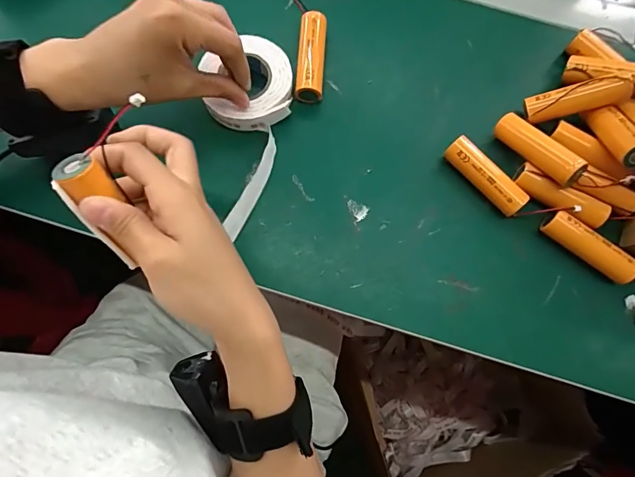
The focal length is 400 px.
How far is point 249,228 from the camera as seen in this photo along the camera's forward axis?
31.6 centimetres

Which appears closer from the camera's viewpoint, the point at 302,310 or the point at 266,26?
the point at 266,26

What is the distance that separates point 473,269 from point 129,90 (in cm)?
27.4

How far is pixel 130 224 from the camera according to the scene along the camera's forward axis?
0.21 m

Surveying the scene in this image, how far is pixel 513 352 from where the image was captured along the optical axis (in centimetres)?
29.4

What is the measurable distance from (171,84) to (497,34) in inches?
11.17

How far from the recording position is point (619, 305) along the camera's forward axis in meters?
0.30

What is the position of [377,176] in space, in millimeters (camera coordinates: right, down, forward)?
(49, -50, 328)

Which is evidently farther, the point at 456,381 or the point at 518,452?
the point at 456,381

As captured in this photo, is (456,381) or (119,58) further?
(456,381)

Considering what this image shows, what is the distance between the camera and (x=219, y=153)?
38.3 cm

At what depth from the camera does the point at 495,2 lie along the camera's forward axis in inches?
14.48

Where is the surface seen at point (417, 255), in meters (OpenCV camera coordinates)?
(0.078, 0.013, 0.313)

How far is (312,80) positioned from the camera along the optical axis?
0.32 meters

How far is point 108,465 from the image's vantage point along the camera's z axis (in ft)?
0.70

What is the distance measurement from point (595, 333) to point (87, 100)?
1.300 feet

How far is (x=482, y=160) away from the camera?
30.7cm

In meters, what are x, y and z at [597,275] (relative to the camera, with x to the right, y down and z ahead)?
(0.219, 0.029, 0.307)

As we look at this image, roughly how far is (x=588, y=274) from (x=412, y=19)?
26.0 cm

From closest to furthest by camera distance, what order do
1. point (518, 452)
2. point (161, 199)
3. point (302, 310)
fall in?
point (161, 199) → point (302, 310) → point (518, 452)

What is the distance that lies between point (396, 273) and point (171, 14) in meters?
0.23

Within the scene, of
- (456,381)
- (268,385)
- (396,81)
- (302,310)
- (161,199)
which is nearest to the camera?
(161,199)

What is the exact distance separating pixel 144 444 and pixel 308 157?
229mm
